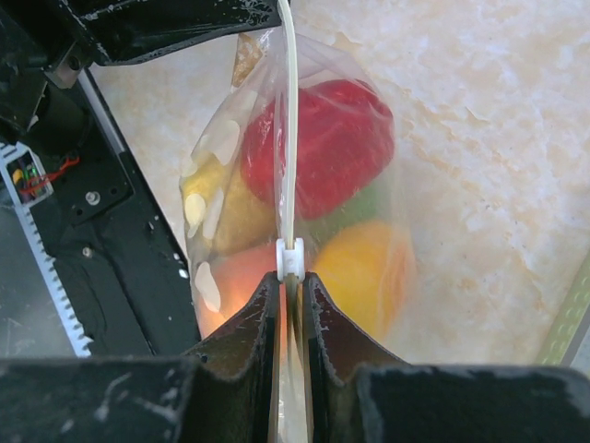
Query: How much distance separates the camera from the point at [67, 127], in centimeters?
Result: Its depth is about 38.7 cm.
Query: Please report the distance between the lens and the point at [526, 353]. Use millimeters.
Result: Maybe 330 mm.
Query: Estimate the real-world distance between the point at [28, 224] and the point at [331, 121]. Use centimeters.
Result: Around 35.6 cm, point to point.
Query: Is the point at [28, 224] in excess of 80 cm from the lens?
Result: no
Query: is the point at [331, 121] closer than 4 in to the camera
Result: no
